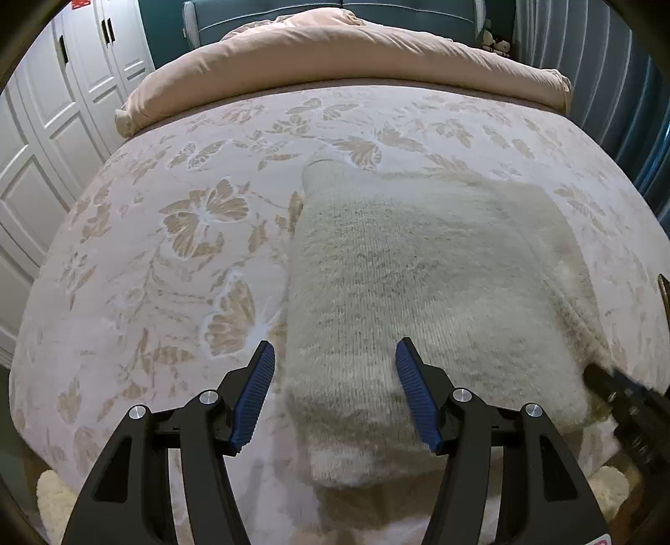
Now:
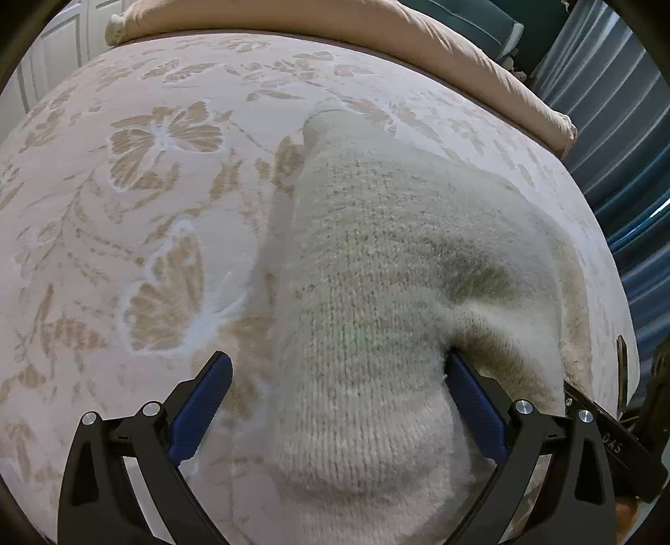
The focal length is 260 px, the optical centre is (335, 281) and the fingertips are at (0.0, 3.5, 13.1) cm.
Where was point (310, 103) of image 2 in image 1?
[306, 157]
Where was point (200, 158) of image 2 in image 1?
[235, 225]
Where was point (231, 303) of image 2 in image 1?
[273, 315]
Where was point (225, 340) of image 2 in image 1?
[272, 339]
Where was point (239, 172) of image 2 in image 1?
[265, 229]
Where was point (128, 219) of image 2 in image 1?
[195, 277]
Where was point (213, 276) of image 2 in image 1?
[259, 301]
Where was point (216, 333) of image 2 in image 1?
[266, 335]
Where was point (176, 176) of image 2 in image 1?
[222, 242]
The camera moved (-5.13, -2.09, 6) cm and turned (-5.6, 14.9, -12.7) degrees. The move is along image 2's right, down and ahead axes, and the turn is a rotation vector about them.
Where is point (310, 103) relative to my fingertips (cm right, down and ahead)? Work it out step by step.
Match in image 1: (306, 157)
Lens distortion: too large to triangulate
Depth by eye ≈ 24.3 cm
Right of the camera ≈ -2.9 cm
Down from the camera ≈ -20.1 cm
From the fingertips = (right, down, depth) - fingertips = (-2.9, -20.1, 24.3) - (0.0, 3.5, 13.1) = (-2.9, -23.6, 11.2) cm
Is that point where the fingertips would close? no
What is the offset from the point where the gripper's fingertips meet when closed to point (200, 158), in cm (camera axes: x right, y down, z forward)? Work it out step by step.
Match in image 1: (235, 225)
Lens distortion: too large to triangulate
Depth by eye ≈ 16.8 cm
Right of the camera ≈ -10.7 cm
Down from the camera ≈ -9.7 cm
From the fingertips = (right, down, depth) - fingertips = (-10.7, -9.7, 16.8) - (0.0, 3.5, 13.1) = (-10.7, -13.2, 3.7) cm
Is that point where the fingertips would close? no
